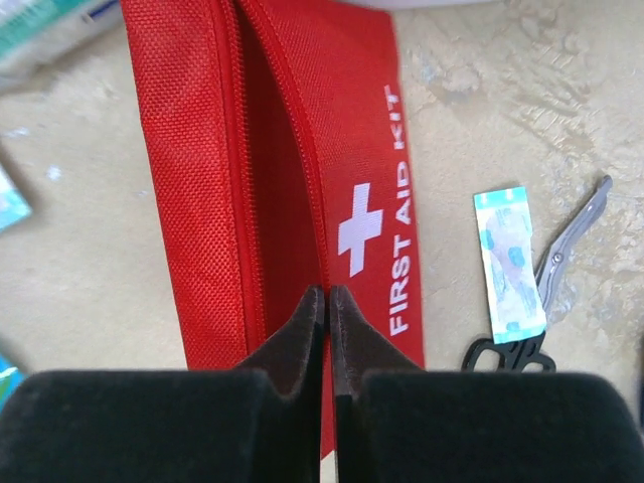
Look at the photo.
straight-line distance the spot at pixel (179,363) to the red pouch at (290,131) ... 5.5 inches
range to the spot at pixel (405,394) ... 1.3 inches
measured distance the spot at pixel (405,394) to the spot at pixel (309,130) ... 4.7 inches
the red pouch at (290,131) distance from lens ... 5.6 inches
